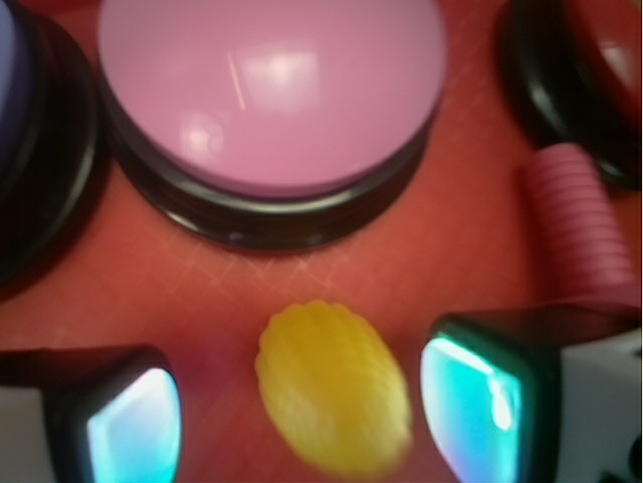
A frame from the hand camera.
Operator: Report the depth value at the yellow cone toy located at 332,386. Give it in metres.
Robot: 0.055 metres
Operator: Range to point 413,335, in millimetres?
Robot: 92 millimetres
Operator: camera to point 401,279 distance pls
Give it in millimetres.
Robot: 94 millimetres
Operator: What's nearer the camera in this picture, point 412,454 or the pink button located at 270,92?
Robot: The pink button located at 270,92
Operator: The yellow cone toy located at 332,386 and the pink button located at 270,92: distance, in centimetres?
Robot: 5.3 centimetres
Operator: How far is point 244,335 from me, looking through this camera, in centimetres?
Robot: 8.5 centimetres
